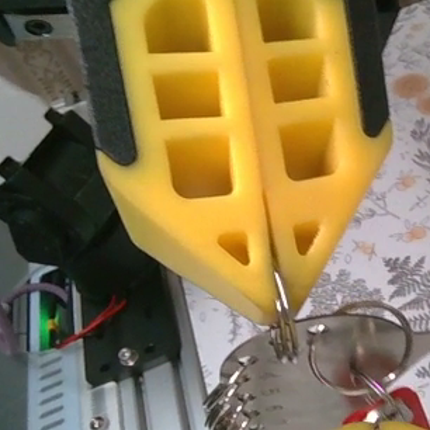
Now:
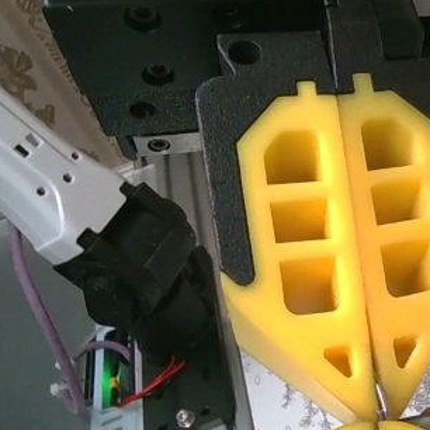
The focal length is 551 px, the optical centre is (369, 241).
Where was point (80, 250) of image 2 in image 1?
[1, 181]
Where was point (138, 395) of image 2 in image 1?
[78, 336]
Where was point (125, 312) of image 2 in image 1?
[56, 248]
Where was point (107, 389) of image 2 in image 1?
[45, 332]
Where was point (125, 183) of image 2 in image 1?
[51, 110]
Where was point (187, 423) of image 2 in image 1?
[130, 361]
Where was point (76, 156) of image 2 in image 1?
out of view
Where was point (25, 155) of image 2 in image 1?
out of view
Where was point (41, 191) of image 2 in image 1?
out of view
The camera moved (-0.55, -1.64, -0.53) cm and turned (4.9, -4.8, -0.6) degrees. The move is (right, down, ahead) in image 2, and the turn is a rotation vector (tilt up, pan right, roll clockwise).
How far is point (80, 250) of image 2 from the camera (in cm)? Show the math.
In image 1: (1, 181)
Lens distortion: too large to triangulate
Depth ~ 35.6 cm
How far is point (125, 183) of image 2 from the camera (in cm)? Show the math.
In image 1: (51, 110)
Lens distortion: too large to triangulate
Depth ~ 38.6 cm
